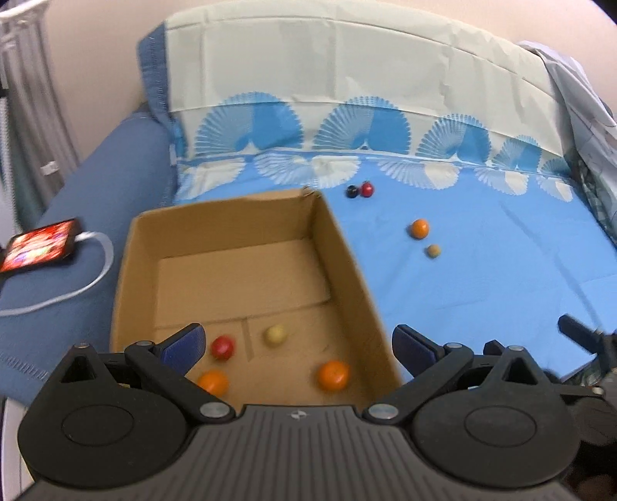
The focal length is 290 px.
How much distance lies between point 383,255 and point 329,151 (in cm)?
34.4

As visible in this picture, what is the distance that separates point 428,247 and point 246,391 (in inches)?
16.27

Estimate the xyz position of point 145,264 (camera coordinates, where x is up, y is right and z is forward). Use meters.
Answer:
(-0.010, -0.233, 0.386)

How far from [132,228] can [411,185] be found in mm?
607

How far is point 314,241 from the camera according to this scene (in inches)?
18.92

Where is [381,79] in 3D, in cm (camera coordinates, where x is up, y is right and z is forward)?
(44.7, 20.3, 60.2)

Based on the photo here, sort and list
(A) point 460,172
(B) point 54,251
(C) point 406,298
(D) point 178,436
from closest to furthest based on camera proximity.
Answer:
(D) point 178,436 → (B) point 54,251 → (C) point 406,298 → (A) point 460,172

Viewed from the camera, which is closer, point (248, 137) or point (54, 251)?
point (54, 251)

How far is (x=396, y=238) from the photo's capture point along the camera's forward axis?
0.542 metres

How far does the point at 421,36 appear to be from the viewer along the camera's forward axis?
52.5cm

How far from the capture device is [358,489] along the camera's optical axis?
37 millimetres

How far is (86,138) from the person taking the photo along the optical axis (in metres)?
0.759

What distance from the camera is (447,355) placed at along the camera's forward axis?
8.5 cm

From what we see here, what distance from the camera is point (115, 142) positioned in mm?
493

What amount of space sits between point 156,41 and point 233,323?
0.664 metres

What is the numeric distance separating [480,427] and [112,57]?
1060 mm

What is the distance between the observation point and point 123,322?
0.923 feet

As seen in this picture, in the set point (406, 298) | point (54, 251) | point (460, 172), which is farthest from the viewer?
point (460, 172)

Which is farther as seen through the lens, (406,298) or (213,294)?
(406,298)

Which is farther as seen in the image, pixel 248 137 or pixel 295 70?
pixel 248 137

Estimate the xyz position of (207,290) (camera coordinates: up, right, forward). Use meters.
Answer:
(-0.050, -0.142, 0.417)

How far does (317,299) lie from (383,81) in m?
0.571

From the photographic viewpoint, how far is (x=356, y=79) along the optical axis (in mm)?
598
